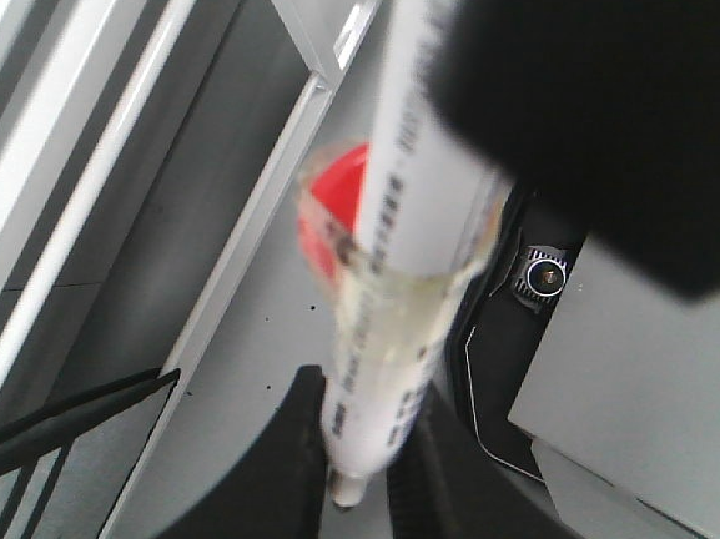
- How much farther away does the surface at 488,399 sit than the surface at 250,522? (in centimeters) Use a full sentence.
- The camera's distance to the surface at 488,399 is greater than its distance to the surface at 250,522 by 82.9 cm.
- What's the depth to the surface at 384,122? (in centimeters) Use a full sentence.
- From the look of it, the surface at 384,122 is 6.4 cm from the camera.
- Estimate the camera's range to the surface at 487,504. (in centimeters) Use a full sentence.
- The camera is separated from the surface at 487,504 by 7.4 cm.
